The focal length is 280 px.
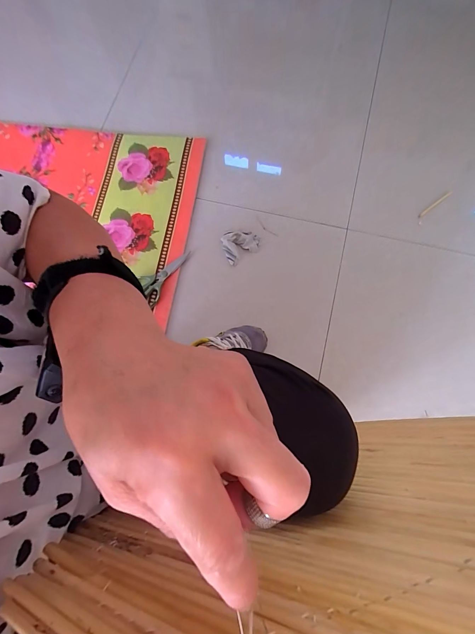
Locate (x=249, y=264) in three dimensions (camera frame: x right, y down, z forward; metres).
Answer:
(0.032, -0.147, 0.792)

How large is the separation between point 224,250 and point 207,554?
2.453 ft

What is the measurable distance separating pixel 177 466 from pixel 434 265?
88.5 cm

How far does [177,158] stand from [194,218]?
283mm

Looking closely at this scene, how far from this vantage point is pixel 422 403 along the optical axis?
2.144 ft

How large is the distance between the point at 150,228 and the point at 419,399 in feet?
2.732

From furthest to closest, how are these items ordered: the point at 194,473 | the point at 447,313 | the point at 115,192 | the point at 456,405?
1. the point at 115,192
2. the point at 447,313
3. the point at 456,405
4. the point at 194,473

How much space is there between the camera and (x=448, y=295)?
28.86 inches

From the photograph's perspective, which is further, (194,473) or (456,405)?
(456,405)

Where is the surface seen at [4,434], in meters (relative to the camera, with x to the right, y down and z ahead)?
(-0.165, 0.083, 0.198)

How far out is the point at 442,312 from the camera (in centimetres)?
72.5

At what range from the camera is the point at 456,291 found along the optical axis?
28.84 inches

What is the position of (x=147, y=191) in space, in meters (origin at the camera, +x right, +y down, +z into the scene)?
(-0.281, -0.391, 0.872)

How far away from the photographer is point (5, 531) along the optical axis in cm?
19.1

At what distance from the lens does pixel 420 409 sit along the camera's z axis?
648 mm

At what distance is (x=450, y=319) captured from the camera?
719 mm

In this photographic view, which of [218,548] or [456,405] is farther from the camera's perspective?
[456,405]

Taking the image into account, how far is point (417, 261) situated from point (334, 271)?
0.225 metres

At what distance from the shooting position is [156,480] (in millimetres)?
93

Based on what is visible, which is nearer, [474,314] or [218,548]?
[218,548]

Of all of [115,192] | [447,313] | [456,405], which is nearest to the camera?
[456,405]

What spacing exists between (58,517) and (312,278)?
70.2 centimetres

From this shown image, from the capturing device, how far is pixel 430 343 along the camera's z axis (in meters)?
0.711
